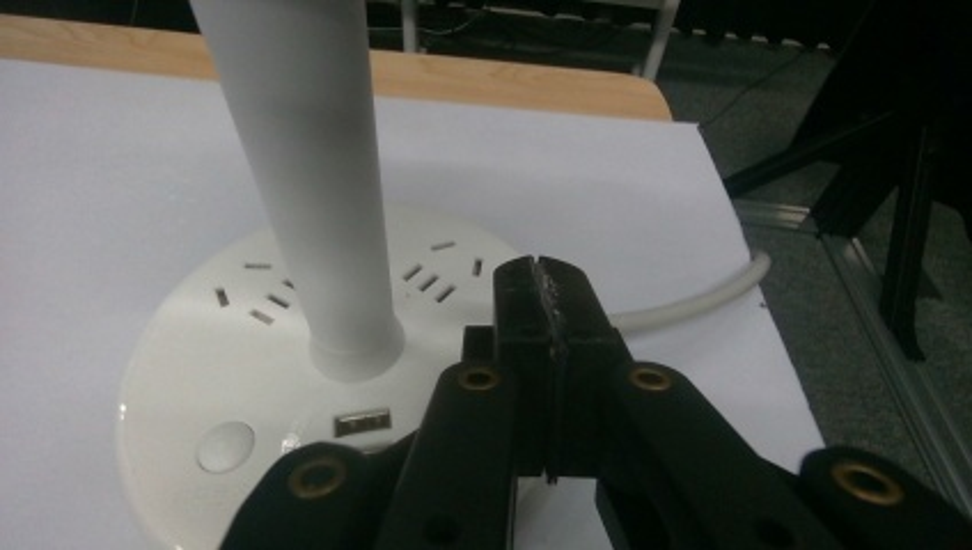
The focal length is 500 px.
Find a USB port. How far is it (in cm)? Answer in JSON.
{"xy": [361, 425], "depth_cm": 11.9}
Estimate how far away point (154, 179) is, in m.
0.218
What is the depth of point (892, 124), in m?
1.007
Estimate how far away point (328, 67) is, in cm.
7.1
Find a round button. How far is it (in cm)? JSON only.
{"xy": [225, 448], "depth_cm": 11.3}
